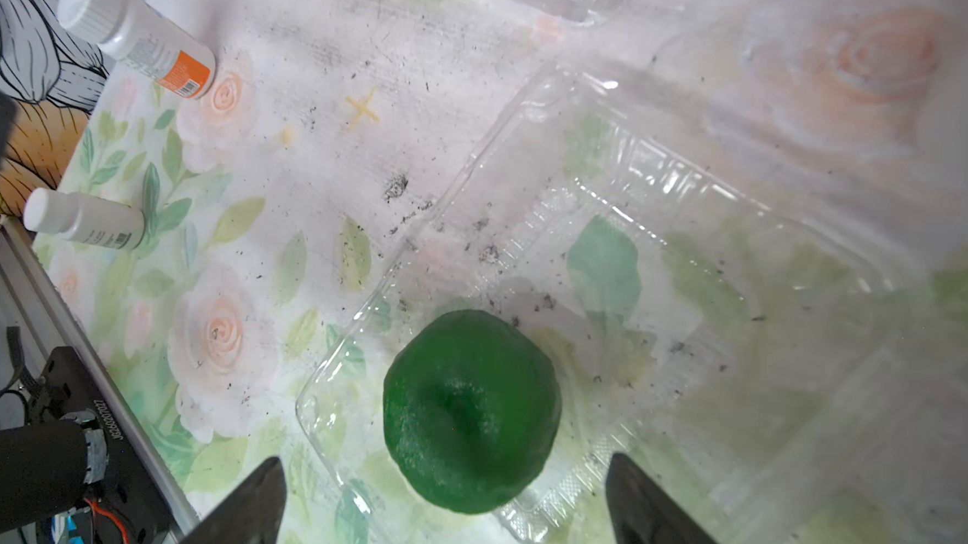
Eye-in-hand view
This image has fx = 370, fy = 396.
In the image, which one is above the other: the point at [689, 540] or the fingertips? the fingertips
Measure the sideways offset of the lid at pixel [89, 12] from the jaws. 0.220m left
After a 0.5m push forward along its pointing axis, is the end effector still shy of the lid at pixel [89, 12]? no
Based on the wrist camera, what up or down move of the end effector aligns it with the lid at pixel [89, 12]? 0.114m up
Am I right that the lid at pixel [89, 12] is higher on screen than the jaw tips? yes
